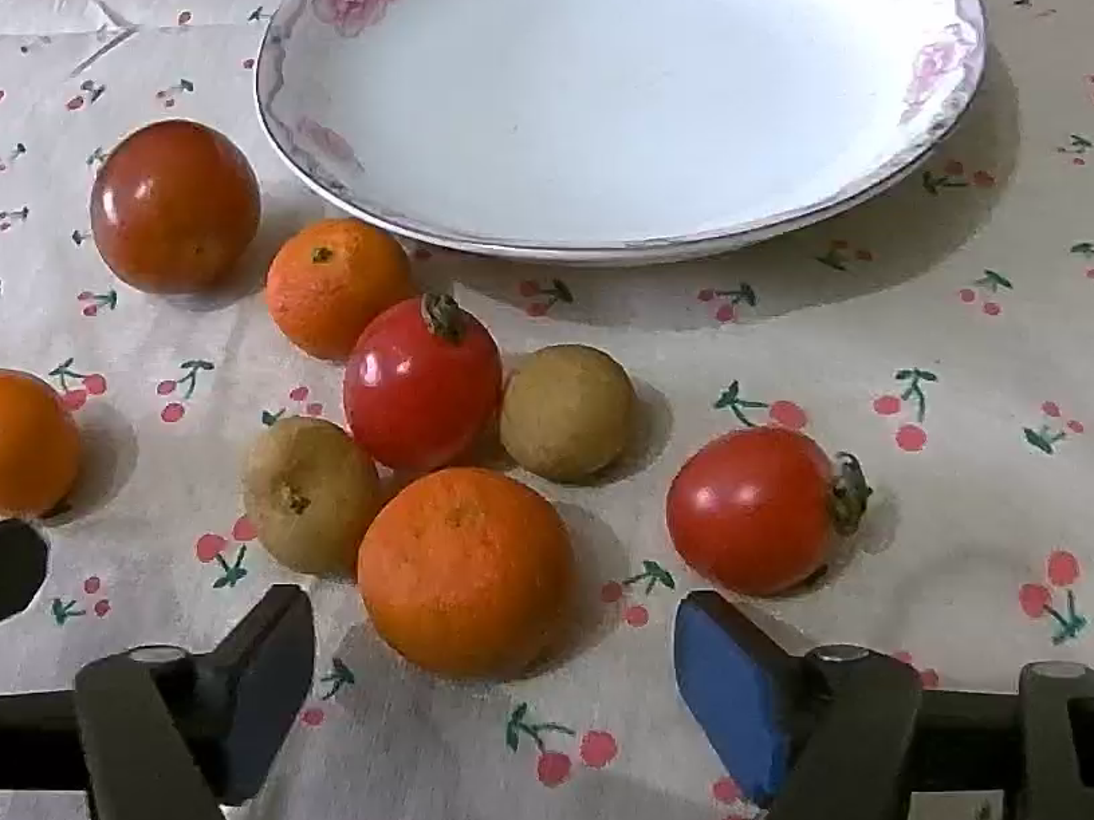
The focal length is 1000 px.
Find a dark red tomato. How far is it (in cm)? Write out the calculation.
Position in the image: (422, 377)
Endpoints: (365, 451), (474, 319)
Size in the image = √((474 - 365)² + (451 - 319)²) = 171 px
Real size ≈ 3.2 cm
Depth = focal length × real size / size in the image = 1000 × 3.2 / 171 = 18.7 cm
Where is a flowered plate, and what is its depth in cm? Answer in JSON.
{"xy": [609, 56], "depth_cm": 26.5}
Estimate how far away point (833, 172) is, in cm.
21.5
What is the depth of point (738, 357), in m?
0.203
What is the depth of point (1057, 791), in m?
0.063
